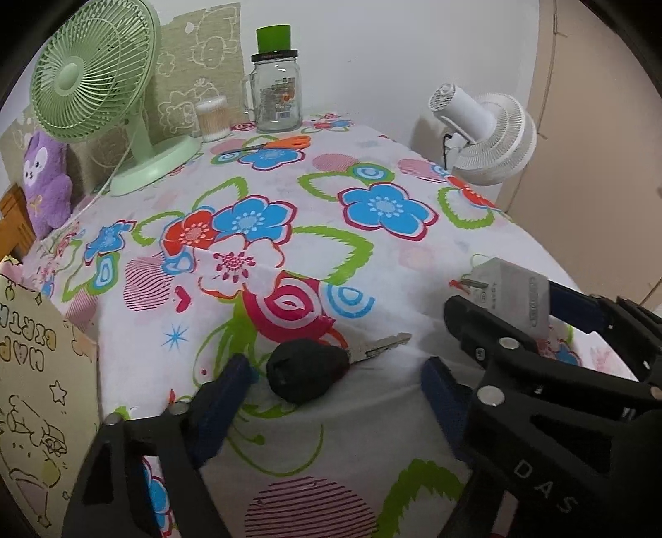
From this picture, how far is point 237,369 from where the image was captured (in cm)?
9.6

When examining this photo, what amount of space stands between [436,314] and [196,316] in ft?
0.459

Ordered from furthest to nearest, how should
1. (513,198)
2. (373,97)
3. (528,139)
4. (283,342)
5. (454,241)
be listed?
(513,198) → (373,97) → (528,139) → (454,241) → (283,342)

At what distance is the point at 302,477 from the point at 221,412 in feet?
0.149

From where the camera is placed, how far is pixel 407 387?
11.1 cm

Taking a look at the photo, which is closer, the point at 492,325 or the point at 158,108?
the point at 492,325

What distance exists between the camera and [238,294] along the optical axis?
0.470 feet

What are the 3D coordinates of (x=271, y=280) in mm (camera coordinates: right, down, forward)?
(-37, -5, 150)

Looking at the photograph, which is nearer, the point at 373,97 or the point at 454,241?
the point at 454,241

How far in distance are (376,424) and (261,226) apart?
15.5cm

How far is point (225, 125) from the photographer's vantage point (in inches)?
13.53

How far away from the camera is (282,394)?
106mm

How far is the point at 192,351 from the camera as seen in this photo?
121 millimetres

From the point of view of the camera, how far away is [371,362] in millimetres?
120

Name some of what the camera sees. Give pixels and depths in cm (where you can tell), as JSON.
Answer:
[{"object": "cotton swab tub", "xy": [213, 118], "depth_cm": 32.0}, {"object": "black-headed key", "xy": [308, 368], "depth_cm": 11.3}, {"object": "flowered tablecloth", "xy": [372, 257], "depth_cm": 16.3}, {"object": "purple plush", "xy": [44, 182]}, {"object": "green desk fan", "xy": [95, 79]}, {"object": "charger", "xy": [509, 294], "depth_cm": 10.1}]

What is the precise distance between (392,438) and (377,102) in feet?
2.160

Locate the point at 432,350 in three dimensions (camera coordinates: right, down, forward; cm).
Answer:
(5.1, 3.2, 12.3)

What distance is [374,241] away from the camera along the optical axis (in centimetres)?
17.3
